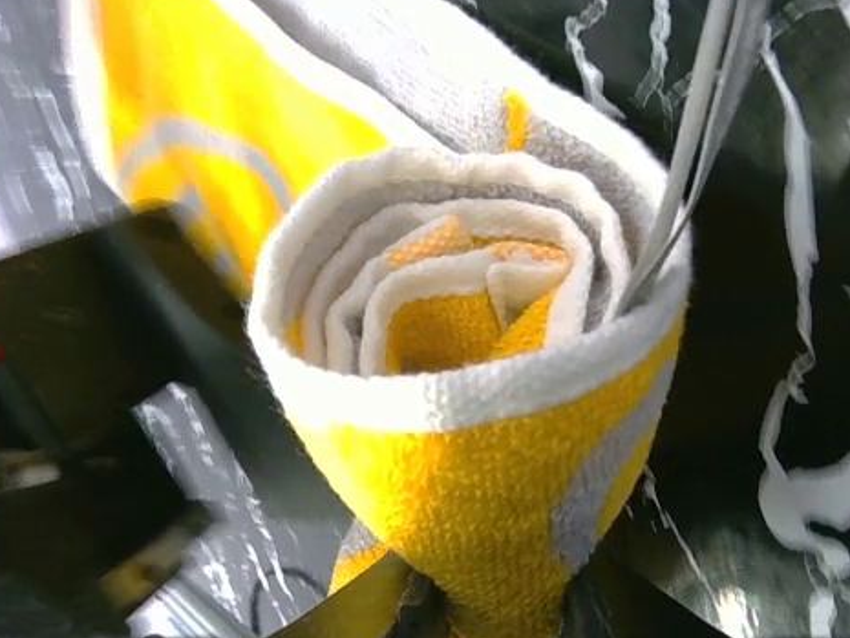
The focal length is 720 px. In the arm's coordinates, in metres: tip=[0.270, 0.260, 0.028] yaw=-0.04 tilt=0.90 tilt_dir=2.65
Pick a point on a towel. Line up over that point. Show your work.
Towel: pixel (426, 218)
Spot straight below the gripper: (564, 485)
Offset right in the picture ≈ -0.003 m
Offset up in the picture ≈ 0.064 m
Picture right, in the arm's axes = (cos(yaw), sin(yaw)) = (cos(-0.04), sin(-0.04)) = (0.999, -0.040)
Picture up, in the arm's axes = (-sin(yaw), cos(yaw)) = (0.040, 0.999)
Move = offset right * picture right + offset up * picture up = -0.003 * (0.999, -0.040) + 0.064 * (0.040, 0.999) = (0.000, 0.064) m
Goal = tip + move = (0.270, 0.260) + (0.000, 0.064) = (0.270, 0.324) m
Length of the move = sqrt(0.000^2 + 0.064^2) = 0.064 m
Already lined up (within 0.02 m)? 0.064 >= 0.02, so no
